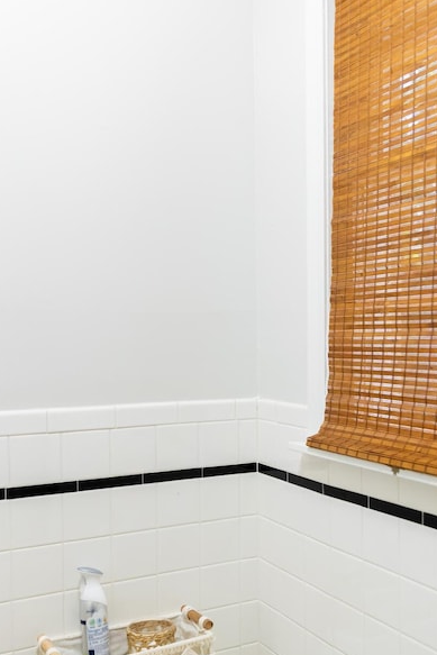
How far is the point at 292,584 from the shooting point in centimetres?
160

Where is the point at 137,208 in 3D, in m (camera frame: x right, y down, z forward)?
(-0.18, -0.27, 1.64)

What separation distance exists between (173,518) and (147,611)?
0.73 feet

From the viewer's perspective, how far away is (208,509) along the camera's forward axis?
169cm

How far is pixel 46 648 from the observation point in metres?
1.44

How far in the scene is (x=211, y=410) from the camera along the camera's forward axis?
5.59 feet

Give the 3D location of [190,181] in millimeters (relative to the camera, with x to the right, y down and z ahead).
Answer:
(-66, -350, 1706)

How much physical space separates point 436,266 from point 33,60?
38.1 inches

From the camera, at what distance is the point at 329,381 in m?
1.47

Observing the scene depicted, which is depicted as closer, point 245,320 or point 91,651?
point 91,651

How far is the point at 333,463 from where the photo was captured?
145 centimetres

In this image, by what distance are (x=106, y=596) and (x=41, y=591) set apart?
15 cm

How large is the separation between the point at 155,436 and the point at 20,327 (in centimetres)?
39

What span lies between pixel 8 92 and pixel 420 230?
2.98ft

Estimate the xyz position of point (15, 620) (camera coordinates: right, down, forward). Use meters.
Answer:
(-0.43, 0.62, 1.47)

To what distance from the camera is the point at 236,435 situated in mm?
1733

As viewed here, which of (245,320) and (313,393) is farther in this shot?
(245,320)

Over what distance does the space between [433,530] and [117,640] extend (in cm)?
80

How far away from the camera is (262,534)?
1734 mm

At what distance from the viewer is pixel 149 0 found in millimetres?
1668
